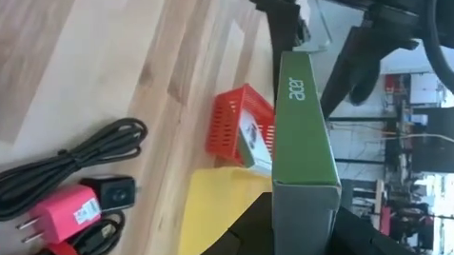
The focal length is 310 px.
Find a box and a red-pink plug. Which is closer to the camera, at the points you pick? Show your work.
Box: at (305, 174), depth ≈ 7.4 cm
Red-pink plug: at (68, 211), depth ≈ 24.3 cm
Comparison: 7.4 < 24.3
Closer to the camera: box
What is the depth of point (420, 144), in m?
3.14
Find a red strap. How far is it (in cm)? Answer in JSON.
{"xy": [64, 250], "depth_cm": 25.2}
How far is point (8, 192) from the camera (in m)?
0.22
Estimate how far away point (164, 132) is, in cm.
37.9
